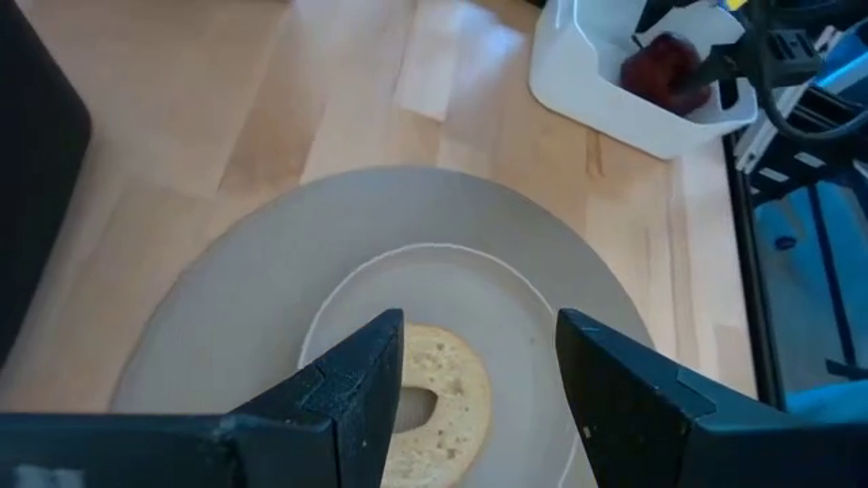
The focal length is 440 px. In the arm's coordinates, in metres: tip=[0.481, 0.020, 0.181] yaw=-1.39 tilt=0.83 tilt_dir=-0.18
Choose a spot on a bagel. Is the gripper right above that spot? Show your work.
Bagel: at (441, 387)
Where the gripper would land: (349, 394)
Error right in the image ≈ 0.052 m
Error up in the image ≈ 0.004 m
Image right, in the arm's axes = (cos(yaw), sin(yaw)) = (cos(-1.39), sin(-1.39)) = (0.180, -0.984)
Image up, in the arm's axes = (-sin(yaw), cos(yaw)) = (0.984, 0.180)
Move = error right × image right + error up × image up = 0.052 × (0.180, -0.984) + 0.004 × (0.984, 0.180) = (0.013, -0.050) m
Target = tip + move = (0.481, 0.020) + (0.013, -0.050) = (0.494, -0.030) m
Length of the move = √(0.013² + (-0.050)²) = 0.052 m
Lined up (within 0.02 m)? 0.052 ≥ 0.02, so no
